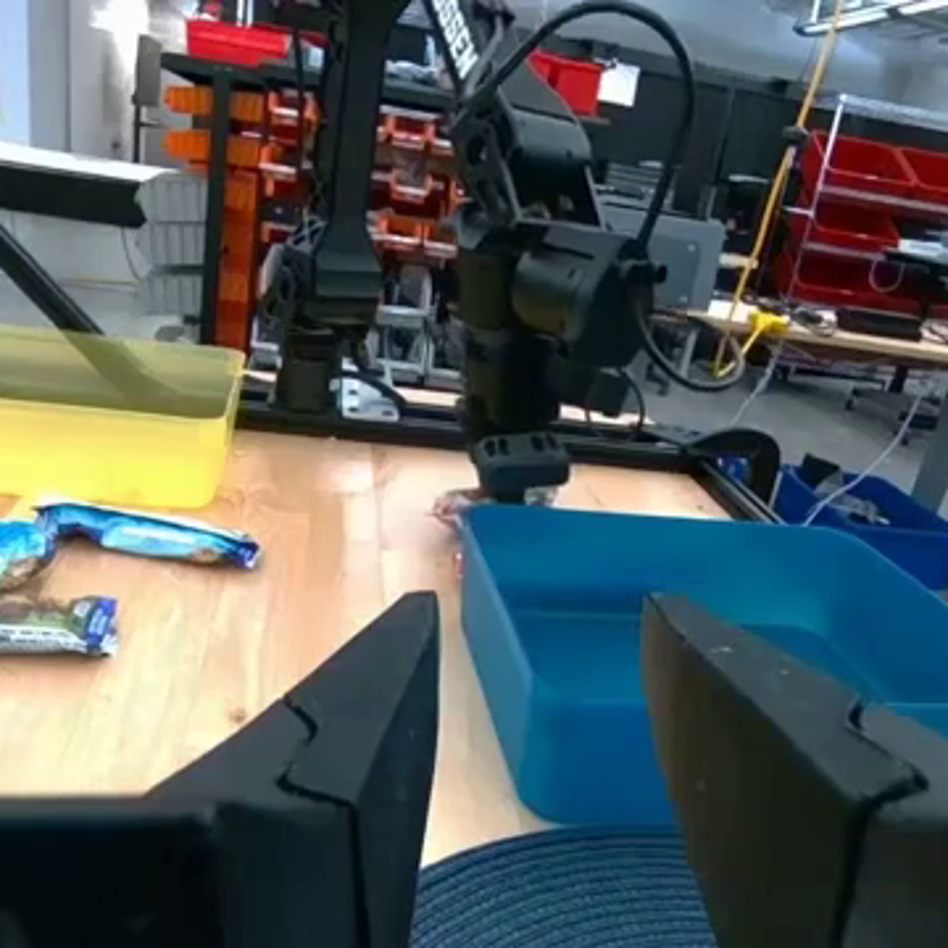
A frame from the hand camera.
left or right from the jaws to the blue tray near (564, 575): Right
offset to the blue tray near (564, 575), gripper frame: Right: 50 mm, down: 182 mm and forward: 368 mm
